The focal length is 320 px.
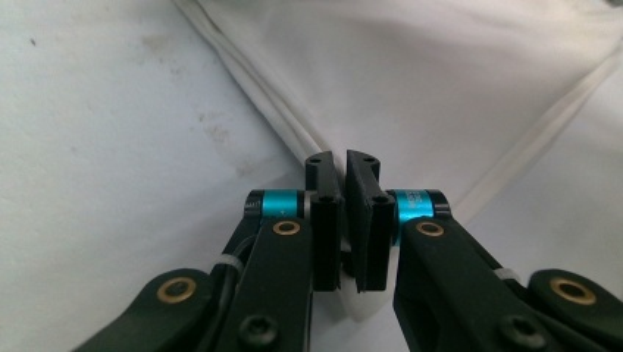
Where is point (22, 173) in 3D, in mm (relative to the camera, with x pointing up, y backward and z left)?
(0, -95, 87)

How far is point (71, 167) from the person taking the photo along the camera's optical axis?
100mm

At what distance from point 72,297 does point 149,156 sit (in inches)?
1.86

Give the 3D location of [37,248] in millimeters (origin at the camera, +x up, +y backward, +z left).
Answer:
(-20, -88, 76)

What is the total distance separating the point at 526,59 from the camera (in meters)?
0.215

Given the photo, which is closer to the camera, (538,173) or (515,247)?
(515,247)

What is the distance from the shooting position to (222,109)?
128 mm

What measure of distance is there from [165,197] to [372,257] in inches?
2.73

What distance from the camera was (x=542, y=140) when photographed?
0.597ft

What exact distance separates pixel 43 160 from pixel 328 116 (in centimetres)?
9.9

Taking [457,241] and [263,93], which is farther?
[263,93]

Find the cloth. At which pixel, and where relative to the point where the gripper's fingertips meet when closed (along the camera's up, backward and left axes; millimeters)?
(441, 81), offset (59, -64, -63)

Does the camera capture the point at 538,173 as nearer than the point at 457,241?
No

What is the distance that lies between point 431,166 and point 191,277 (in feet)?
0.386

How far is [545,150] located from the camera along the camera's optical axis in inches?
7.05

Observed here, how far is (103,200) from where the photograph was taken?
0.324 ft

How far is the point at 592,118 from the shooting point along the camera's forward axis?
0.687 ft

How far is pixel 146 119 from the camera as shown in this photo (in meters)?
0.116
